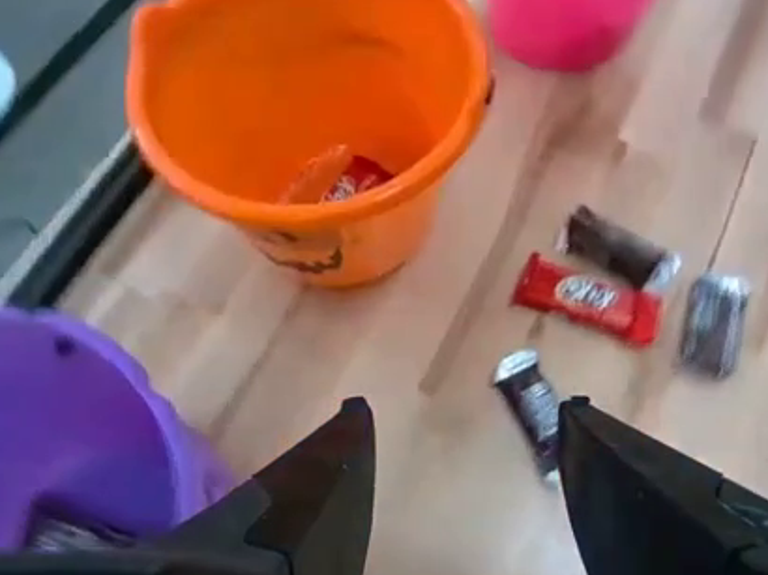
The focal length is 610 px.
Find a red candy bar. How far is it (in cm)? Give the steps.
Location: (598, 304)
Edge pixels: (520, 277), (659, 324)
Apparent size = √((659 - 520)² + (324 - 277)²) = 147 px
Real size ≈ 8.6 cm
Depth = focal length × real size / apparent size = 610 × 8.6 / 147 = 35.7 cm
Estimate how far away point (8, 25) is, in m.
1.637
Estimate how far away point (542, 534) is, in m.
0.325
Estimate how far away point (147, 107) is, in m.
0.274
